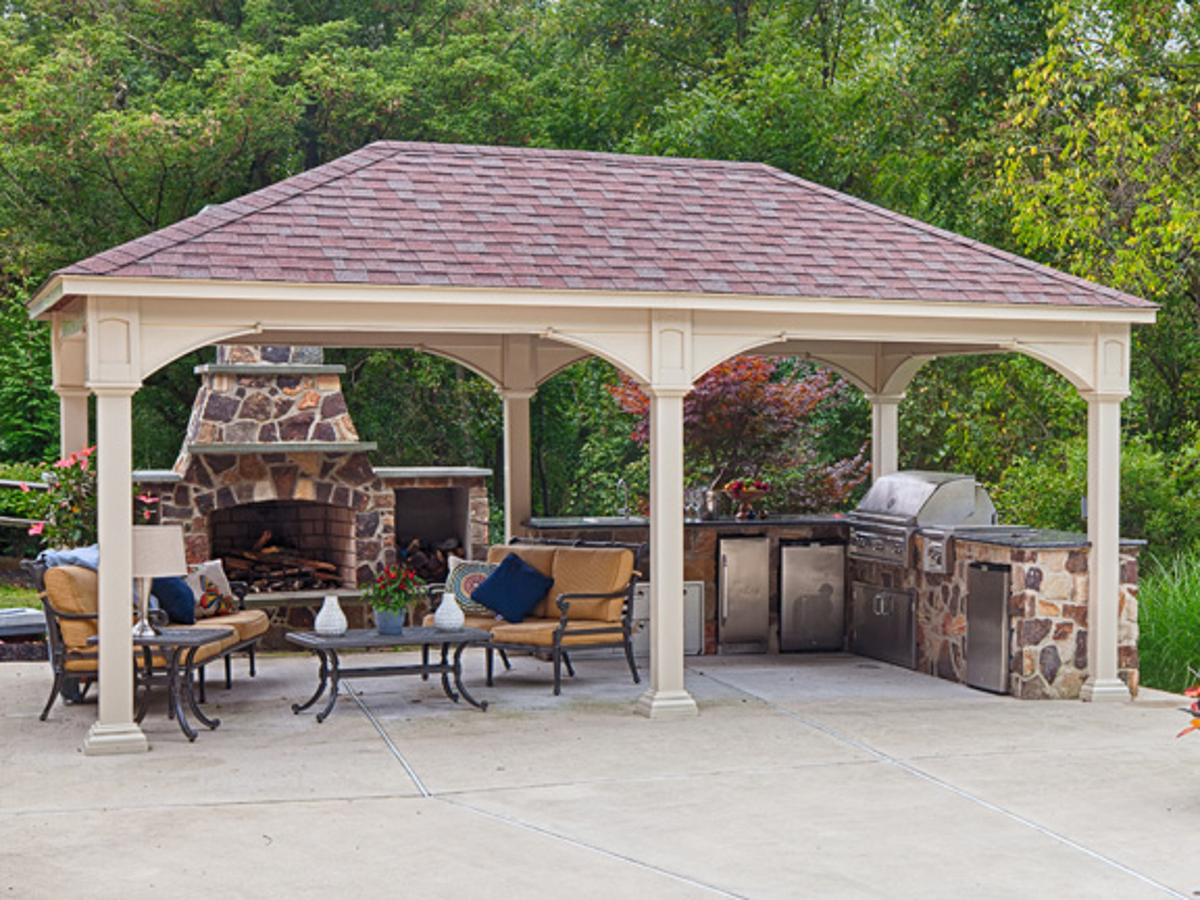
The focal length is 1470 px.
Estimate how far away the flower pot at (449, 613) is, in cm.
952.3
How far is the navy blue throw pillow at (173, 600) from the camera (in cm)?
963.3
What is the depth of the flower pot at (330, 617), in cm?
931.2
